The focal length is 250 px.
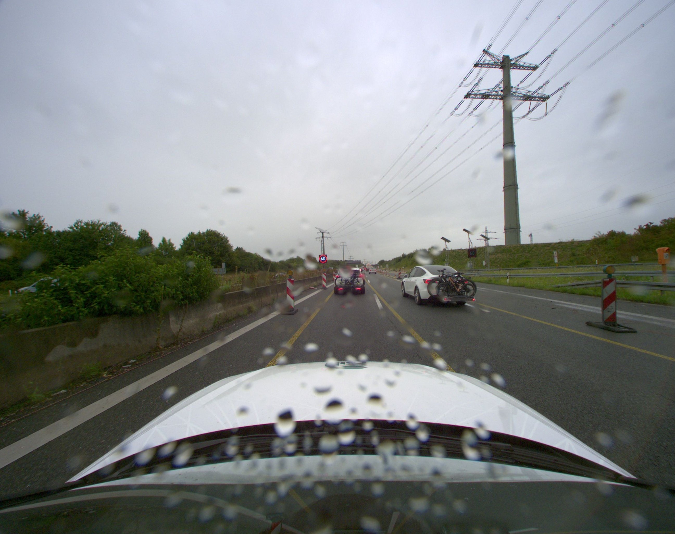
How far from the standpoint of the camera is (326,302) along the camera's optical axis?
37.1ft

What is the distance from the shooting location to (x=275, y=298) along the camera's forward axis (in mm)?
11379

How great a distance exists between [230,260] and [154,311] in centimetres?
6684

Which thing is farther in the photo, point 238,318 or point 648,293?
point 648,293

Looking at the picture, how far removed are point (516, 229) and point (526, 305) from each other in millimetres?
73597

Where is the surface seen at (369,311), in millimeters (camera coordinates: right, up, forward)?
(963, -1577, 8782)

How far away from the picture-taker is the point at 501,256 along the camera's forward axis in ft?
188

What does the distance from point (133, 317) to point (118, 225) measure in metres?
63.4

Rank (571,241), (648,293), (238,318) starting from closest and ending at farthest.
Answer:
(238,318) < (648,293) < (571,241)

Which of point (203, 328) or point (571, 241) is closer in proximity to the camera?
point (203, 328)

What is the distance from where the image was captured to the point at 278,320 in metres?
7.34

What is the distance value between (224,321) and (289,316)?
6.71 ft

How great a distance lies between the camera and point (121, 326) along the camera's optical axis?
431cm

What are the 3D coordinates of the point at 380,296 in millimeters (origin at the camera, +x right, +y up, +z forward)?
(2016, -1606, 13281)

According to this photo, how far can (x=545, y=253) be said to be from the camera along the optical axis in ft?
165

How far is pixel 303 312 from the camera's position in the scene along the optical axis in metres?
8.87

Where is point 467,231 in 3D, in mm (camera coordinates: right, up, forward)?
(17083, 4540, 34557)

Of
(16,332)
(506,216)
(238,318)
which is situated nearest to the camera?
(16,332)

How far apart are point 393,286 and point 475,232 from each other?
18.5 metres

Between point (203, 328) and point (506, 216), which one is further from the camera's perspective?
point (506, 216)

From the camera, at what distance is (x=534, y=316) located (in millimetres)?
7367

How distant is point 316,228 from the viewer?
112ft

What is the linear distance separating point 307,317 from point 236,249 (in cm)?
7198
